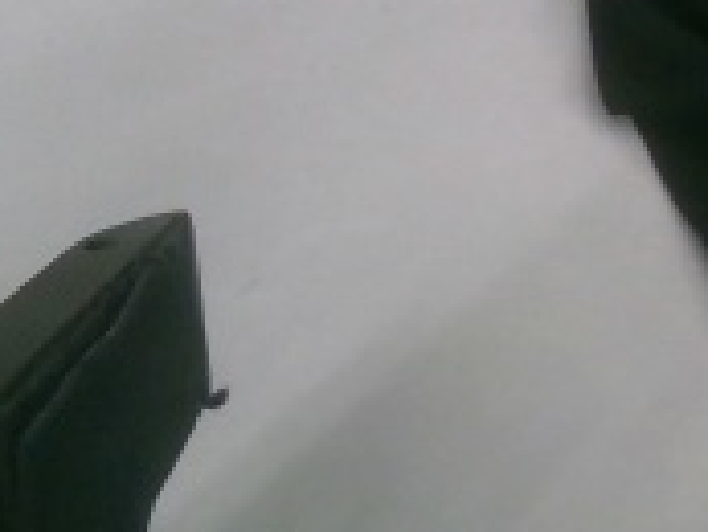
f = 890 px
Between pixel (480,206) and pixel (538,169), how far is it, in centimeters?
1.4 centimeters

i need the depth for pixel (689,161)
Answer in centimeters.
15.2 centimeters

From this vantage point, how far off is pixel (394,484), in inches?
5.1 inches

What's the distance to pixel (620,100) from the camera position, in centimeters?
15.9 centimeters

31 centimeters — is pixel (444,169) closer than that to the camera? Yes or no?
yes

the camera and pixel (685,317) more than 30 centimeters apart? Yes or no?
no

